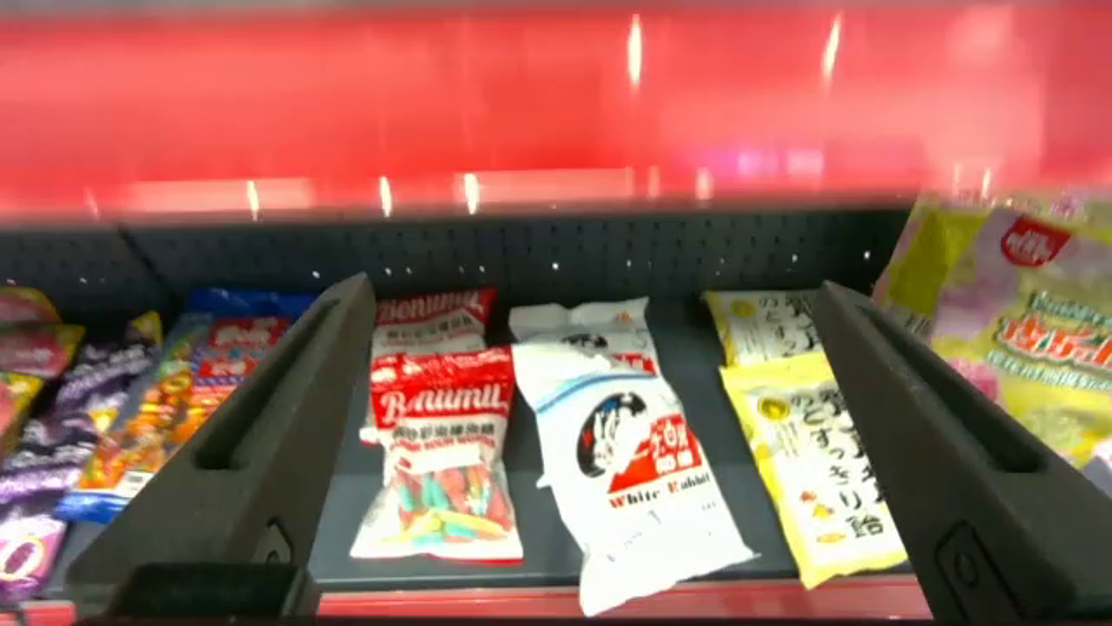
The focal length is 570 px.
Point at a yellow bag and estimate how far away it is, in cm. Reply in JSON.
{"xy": [786, 397], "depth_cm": 44.4}
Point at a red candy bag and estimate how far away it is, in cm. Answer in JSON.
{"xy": [442, 512], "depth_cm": 38.5}
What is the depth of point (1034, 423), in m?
0.39
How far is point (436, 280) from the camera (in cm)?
50.6
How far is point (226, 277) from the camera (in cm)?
49.6
